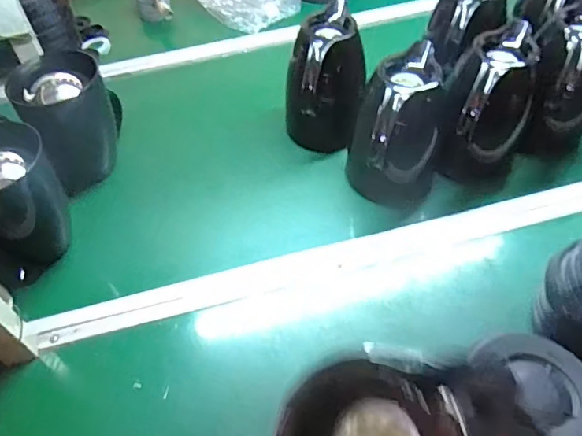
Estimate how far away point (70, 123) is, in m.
0.671
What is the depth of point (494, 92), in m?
0.618
